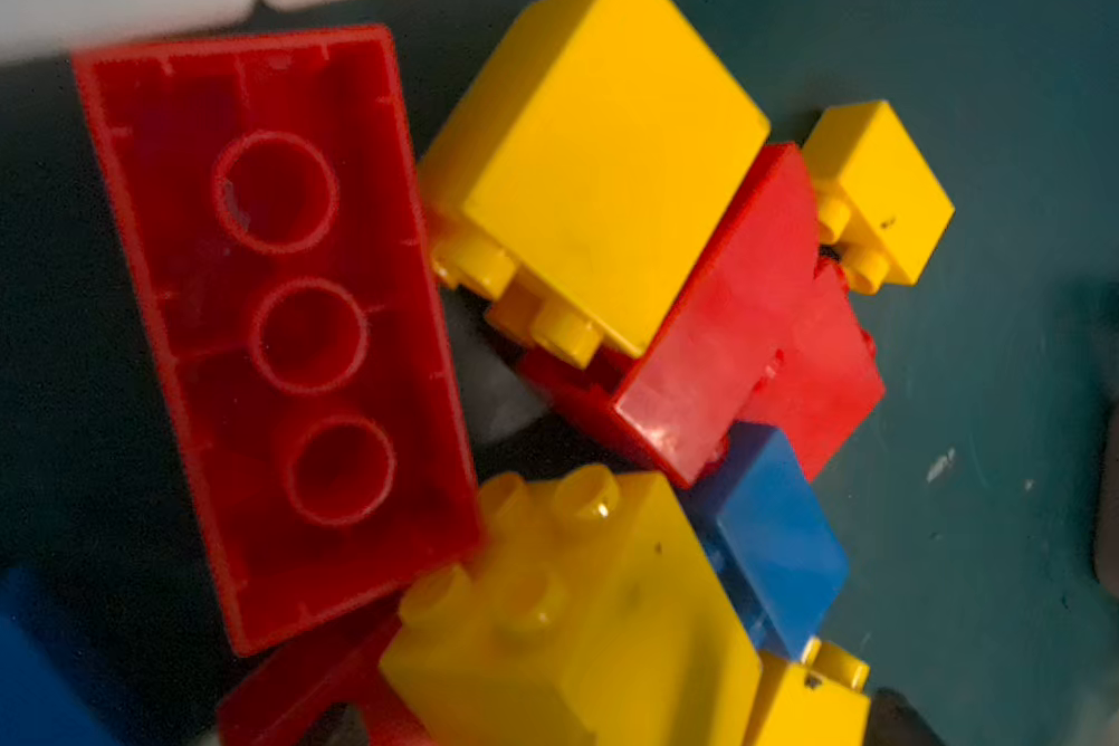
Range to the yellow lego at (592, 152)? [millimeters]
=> Approximately 99 millimeters
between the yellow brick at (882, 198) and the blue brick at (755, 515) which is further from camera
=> The yellow brick
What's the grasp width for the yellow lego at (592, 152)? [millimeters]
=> Approximately 39 millimeters
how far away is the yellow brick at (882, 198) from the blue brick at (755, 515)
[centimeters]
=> Approximately 6.3 centimeters
